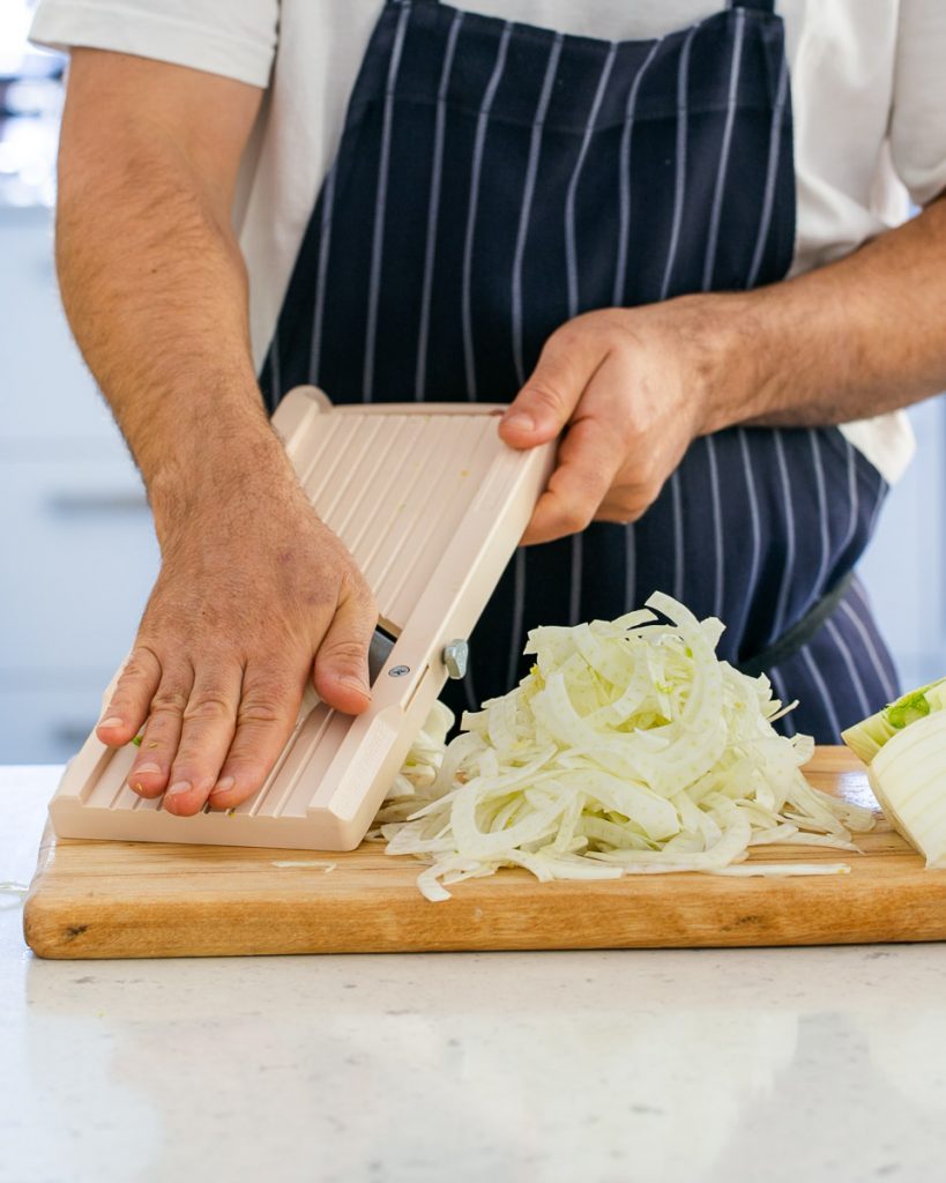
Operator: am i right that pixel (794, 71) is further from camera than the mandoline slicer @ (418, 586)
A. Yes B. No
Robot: A
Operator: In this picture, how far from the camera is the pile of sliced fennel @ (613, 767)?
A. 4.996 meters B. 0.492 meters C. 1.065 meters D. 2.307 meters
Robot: C
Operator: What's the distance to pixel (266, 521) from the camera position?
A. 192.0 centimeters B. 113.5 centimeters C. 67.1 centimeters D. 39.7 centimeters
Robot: B
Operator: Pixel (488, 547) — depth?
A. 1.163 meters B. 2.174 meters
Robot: A
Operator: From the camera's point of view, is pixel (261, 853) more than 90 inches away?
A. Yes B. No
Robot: B
